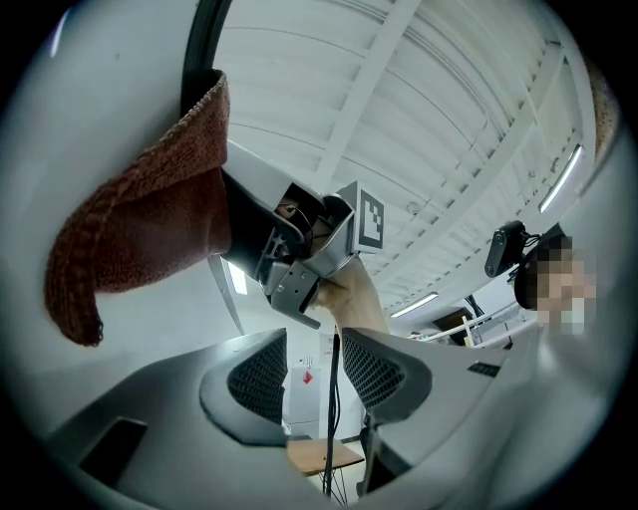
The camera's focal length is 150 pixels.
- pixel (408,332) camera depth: 357.4 cm
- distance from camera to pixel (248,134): 92.8 cm
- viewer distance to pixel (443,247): 183.4 cm
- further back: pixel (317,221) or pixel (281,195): pixel (317,221)
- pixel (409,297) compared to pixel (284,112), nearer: pixel (284,112)
